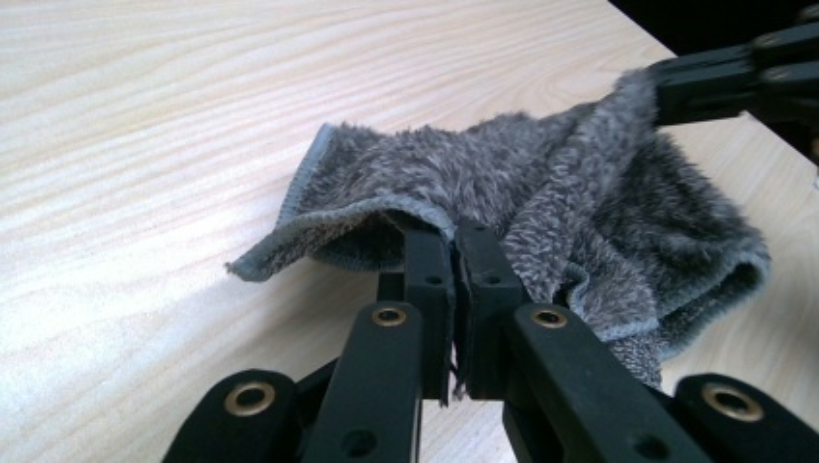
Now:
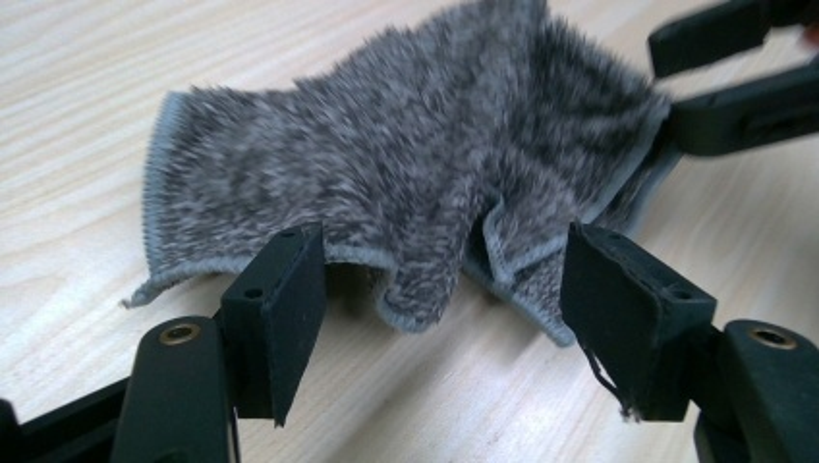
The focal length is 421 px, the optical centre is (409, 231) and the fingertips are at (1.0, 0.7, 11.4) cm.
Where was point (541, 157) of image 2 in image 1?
[620, 251]
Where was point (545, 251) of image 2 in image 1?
[623, 332]
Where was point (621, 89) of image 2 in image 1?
[707, 215]
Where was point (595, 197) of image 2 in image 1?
[658, 304]
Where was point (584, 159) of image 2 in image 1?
[655, 267]
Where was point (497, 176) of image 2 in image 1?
[581, 256]
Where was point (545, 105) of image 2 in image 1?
[632, 207]
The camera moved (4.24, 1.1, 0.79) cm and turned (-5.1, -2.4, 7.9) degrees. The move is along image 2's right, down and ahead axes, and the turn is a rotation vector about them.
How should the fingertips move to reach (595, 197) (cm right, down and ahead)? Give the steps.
Match in image 1: (658, 304)
Lens distortion: small
Without the rotation = (658, 304) rotated by (5.1, 2.4, -7.9) degrees = (686, 231)
Shift in x = 686 - 595 = 91 px
Pixels from centre = 686 - 409 = 277 px
Depth = (focal length × move right - pixels from centre × move ahead) / shift = (421 × 4.24 - 277 × 0.79) / 91 = (1785.04 - 218.83) / 91 = 1566.21 / 91 = 17.2 cm
Right of the camera = (x - centre x) × depth / focal length = (595 - 409) × 17.2 / 421 = 7.6 cm
Down from the camera = (y - centre y) × depth / focal length = (197 - 231) × 17.2 / 421 = -1.4 cm
From the fingertips = (right, down, depth) - fingertips = (7.6, -1.4, 17.2) - (1.0, 0.7, 11.4) = (6.6, -2.1, 5.8) cm
Would closing now pinch that exact spot? no
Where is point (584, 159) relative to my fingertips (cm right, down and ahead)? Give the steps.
Match in image 1: (655, 267)
Lens distortion: small
Without the rotation = (655, 267) rotated by (5.1, 2.4, -7.9) degrees = (679, 194)
Shift in x = 679 - 584 = 95 px
Pixels from centre = 679 - 409 = 270 px
Depth = (focal length × move right - pixels from centre × move ahead) / shift = (421 × 4.24 - 270 × 0.79) / 95 = (1785.04 - 213.3) / 95 = 1571.74 / 95 = 16.5 cm
Right of the camera = (x - centre x) × depth / focal length = (584 - 409) × 16.5 / 421 = 6.9 cm
Down from the camera = (y - centre y) × depth / focal length = (159 - 231) × 16.5 / 421 = -2.8 cm
From the fingertips = (right, down, depth) - fingertips = (6.9, -2.8, 16.5) - (1.0, 0.7, 11.4) = (5.9, -3.5, 5.1) cm
Would closing now pinch that exact spot? no
